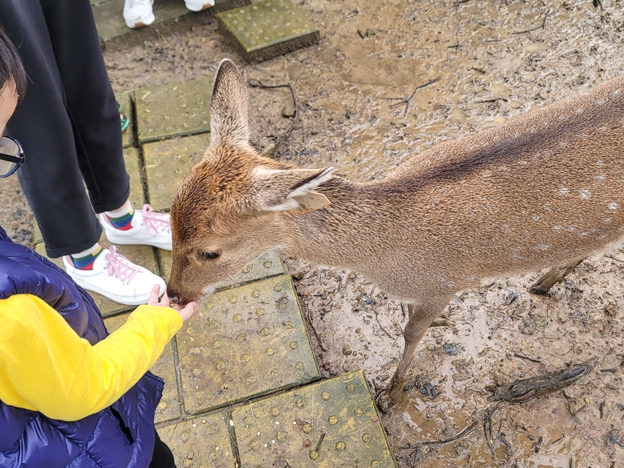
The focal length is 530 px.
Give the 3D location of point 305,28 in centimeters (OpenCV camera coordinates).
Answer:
(-7, -194, 505)

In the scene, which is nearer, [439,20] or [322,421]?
[322,421]

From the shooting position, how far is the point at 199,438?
8.48ft

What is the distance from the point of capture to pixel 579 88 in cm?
437

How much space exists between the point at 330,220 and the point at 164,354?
49.3 inches

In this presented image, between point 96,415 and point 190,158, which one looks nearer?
point 96,415

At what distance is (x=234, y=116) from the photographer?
2462mm

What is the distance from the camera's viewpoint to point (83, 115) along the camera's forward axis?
2.77 metres

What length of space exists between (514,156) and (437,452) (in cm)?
150

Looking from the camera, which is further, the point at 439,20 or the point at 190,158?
the point at 439,20

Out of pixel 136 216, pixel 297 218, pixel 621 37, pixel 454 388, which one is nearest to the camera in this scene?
pixel 297 218

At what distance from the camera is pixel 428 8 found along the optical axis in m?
5.30

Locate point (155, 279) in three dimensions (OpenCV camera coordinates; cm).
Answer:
(-96, 28, 327)

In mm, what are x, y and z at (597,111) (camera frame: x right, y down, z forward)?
(1349, -578, 2500)

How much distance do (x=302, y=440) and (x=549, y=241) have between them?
1513 mm

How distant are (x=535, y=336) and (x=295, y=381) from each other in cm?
144

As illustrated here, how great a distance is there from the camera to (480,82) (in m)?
4.57

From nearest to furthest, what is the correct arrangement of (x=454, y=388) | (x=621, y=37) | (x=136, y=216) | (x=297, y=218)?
(x=297, y=218), (x=454, y=388), (x=136, y=216), (x=621, y=37)

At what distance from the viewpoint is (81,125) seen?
2.80m

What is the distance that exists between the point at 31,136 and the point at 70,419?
1421 mm

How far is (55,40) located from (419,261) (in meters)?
1.98

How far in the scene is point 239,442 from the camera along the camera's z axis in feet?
8.40

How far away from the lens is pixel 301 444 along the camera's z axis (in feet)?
8.35
